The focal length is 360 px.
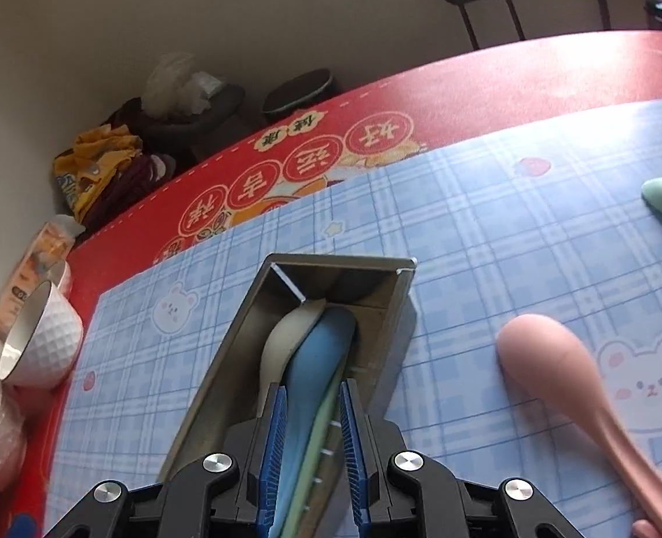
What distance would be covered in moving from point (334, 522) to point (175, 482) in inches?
4.07

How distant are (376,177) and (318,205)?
54 mm

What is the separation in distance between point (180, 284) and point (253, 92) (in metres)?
0.973

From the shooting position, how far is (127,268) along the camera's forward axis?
16.19 inches

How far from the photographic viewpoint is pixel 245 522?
57 mm

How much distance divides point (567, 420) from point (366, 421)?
10.7 centimetres

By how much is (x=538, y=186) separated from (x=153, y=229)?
44.5 centimetres

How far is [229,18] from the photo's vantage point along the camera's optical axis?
2.886 ft

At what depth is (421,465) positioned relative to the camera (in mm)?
72

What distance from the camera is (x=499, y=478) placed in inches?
4.92

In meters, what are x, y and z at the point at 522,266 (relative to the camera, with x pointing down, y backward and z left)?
(-0.004, -0.186, -0.110)

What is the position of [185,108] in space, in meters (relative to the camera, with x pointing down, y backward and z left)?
(-0.460, -0.873, 0.394)

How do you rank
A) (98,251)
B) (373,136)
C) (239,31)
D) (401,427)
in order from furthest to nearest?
1. (239,31)
2. (98,251)
3. (373,136)
4. (401,427)

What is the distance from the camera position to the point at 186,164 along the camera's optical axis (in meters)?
0.906

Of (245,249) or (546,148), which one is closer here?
(546,148)

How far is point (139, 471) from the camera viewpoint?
205 millimetres

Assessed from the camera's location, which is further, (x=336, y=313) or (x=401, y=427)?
(x=336, y=313)

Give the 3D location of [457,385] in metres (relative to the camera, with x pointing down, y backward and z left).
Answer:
(0.056, -0.162, -0.063)

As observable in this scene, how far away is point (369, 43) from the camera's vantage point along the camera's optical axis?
0.964 metres

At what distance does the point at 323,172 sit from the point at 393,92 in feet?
0.507

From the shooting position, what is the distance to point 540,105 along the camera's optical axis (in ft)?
0.876

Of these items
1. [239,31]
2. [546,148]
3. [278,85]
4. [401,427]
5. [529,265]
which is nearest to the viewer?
[401,427]

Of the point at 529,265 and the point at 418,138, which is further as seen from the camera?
the point at 418,138
